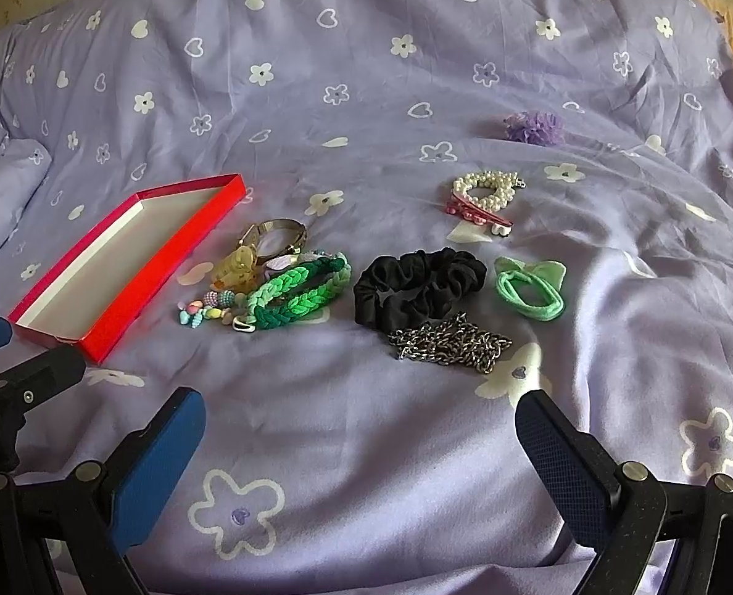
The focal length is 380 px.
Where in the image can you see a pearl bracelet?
(488, 189)

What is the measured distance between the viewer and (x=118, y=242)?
1.405 feet

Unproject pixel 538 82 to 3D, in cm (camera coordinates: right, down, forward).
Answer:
(27.6, -33.5, 48.6)

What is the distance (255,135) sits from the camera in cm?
53.6

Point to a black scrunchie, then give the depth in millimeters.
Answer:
(418, 285), 232 millimeters

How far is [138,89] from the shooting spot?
538 mm

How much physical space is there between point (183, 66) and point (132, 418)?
2.067 feet

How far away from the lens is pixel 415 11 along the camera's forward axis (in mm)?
483

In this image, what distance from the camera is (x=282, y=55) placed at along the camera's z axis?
1.780 ft

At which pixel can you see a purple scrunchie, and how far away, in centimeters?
[535, 127], 38.3 centimeters

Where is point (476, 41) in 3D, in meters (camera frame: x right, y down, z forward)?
(0.175, -0.398, 0.479)

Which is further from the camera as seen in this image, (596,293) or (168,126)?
(168,126)

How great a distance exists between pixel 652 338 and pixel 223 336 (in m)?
0.272

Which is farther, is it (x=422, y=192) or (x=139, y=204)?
(x=139, y=204)

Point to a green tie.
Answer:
[532, 291]

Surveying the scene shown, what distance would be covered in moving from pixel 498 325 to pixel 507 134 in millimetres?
311

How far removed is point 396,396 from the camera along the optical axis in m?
0.184

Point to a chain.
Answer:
(451, 343)

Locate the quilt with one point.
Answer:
(350,445)

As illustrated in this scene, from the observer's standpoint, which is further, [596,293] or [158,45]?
[158,45]

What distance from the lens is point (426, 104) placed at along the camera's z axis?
50.7 cm

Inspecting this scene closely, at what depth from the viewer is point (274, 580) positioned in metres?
0.120

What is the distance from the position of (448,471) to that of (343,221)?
0.794ft
